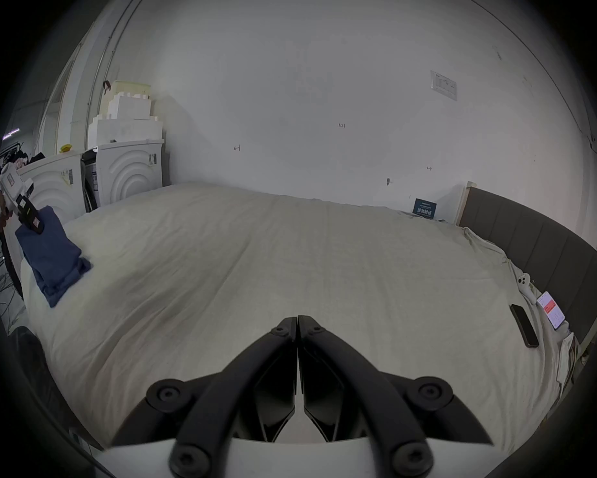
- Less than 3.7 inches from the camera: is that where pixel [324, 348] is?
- yes
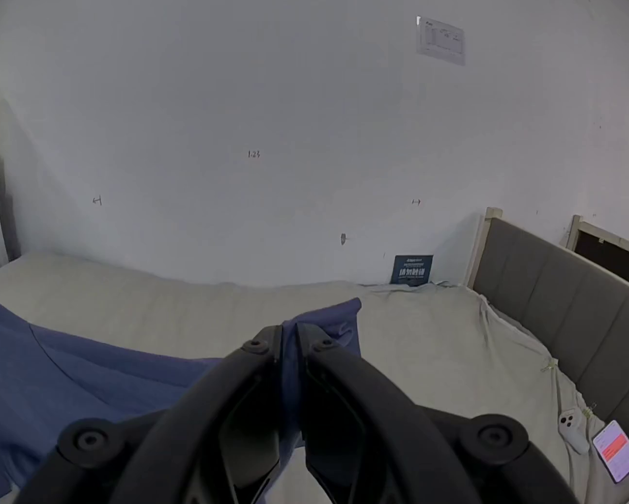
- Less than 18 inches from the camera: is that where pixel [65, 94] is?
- no
